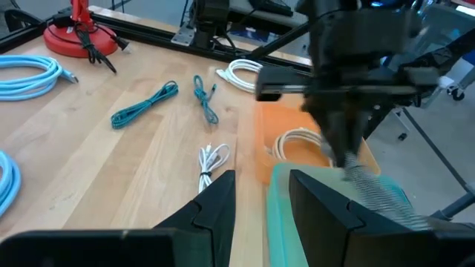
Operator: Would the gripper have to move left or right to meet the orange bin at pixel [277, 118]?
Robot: right
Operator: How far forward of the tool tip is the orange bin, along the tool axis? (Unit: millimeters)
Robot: 423
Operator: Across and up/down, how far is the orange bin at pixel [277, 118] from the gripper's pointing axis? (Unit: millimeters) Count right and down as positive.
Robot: (74, 91)
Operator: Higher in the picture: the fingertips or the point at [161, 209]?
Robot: the fingertips
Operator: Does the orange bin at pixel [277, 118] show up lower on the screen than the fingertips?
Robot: no
